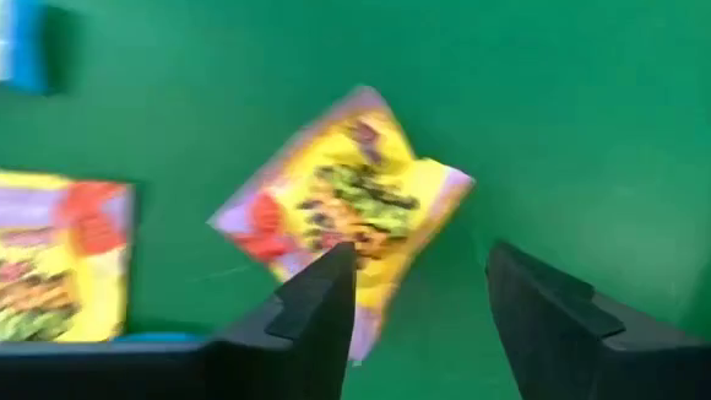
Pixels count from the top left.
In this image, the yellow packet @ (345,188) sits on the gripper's left.
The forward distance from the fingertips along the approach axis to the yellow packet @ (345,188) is 1 in.
